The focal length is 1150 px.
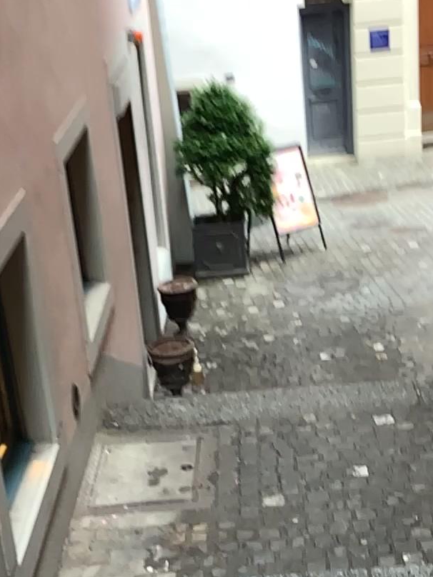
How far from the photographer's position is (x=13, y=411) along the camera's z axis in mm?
4494

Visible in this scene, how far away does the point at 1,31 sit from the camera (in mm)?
4578

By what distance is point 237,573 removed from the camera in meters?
4.31

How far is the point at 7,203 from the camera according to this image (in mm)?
4470

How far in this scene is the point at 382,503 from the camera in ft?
16.1

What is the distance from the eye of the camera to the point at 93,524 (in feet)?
15.9
